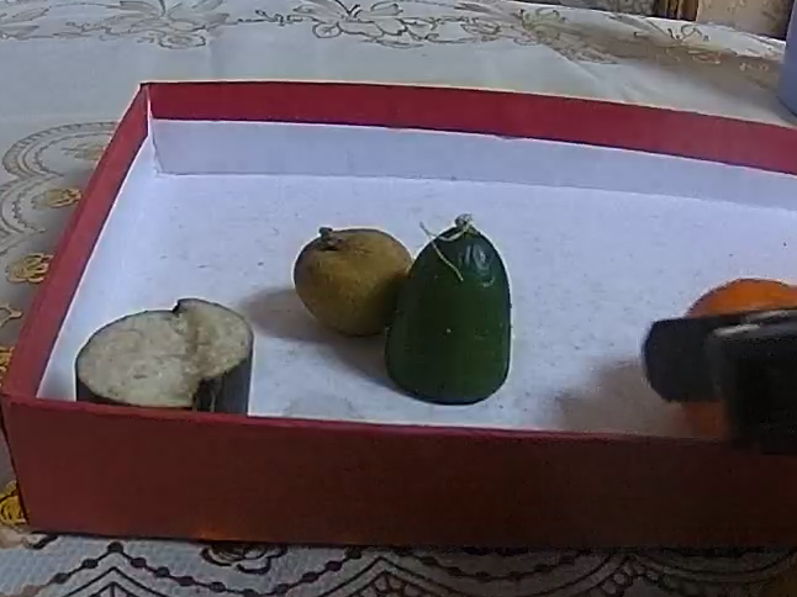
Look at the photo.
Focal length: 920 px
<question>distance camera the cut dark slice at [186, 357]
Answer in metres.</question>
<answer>Around 0.169 metres.</answer>
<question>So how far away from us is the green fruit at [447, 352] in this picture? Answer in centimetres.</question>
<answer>Around 20.5 centimetres.</answer>
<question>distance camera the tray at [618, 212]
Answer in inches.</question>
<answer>Around 11.7 inches.</answer>
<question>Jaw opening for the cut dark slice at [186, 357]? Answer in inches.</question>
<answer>Around 1.3 inches.</answer>
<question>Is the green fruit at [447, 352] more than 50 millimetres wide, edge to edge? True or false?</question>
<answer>False.</answer>
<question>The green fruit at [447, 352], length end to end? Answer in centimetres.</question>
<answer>Around 3.9 centimetres.</answer>
